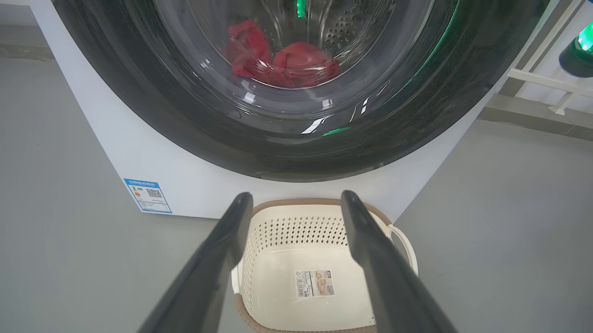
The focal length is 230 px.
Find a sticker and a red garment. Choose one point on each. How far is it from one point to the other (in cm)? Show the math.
Sticker: at (147, 192), depth: about 48.0 cm
Red garment: at (303, 67), depth: about 36.6 cm
Gap in the image plane: about 39.7 cm
Depth gap = 48.0 - 36.6 = 11.4 cm
Distance = sqrt(gap in the image plane^2 + depth gap^2) = sqrt(39.7^2 + 11.4^2) = 41.3 cm
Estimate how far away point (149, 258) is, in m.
0.474
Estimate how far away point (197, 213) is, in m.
0.529
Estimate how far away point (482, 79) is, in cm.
24.5
